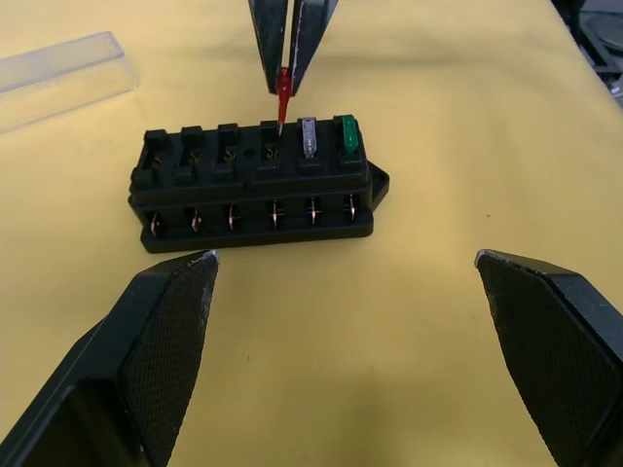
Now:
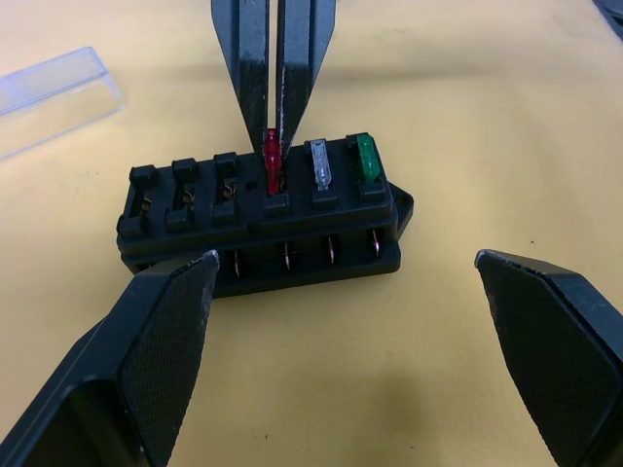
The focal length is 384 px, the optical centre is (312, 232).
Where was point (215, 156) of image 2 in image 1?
[219, 126]
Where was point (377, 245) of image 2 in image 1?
[352, 210]
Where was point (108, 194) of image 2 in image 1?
[119, 160]
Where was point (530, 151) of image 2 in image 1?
[496, 145]
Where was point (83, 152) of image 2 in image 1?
[97, 123]
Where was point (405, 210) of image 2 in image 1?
[381, 185]
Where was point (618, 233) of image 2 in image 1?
[563, 216]
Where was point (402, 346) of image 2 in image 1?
[369, 296]
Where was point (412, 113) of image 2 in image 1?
[396, 107]
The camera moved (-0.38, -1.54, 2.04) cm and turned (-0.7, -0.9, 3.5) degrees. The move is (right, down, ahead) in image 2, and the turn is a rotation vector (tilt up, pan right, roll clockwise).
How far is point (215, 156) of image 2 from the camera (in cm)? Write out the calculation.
Same point in image 1: (219, 126)
Lens distortion: small
Corrected for the turn = (219, 126) rotated by (0.7, 0.9, -3.5) degrees = (219, 127)
Shift in y = 127 - 156 = -29 px
Pixels from centre = 127 - 232 = -105 px
Depth = (focal length * move down - pixels from centre * move ahead) / shift = (384 * (-1.54) - (-105) * 2.04) / (-29) = (-591.36 - (-214.2)) / (-29) = -377.16 / (-29) = 13.0 cm
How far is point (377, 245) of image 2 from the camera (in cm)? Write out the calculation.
Same point in image 1: (352, 210)
Lens distortion: small
Corrected for the turn = (352, 210) rotated by (0.7, 0.9, -3.5) degrees = (357, 203)
Shift in y = 203 - 245 = -42 px
Pixels from centre = 203 - 232 = -29 px
Depth = (focal length * move down - pixels from centre * move ahead) / shift = (384 * (-1.54) - (-29) * 2.04) / (-42) = (-591.36 - (-59.16)) / (-42) = -532.2 / (-42) = 12.7 cm
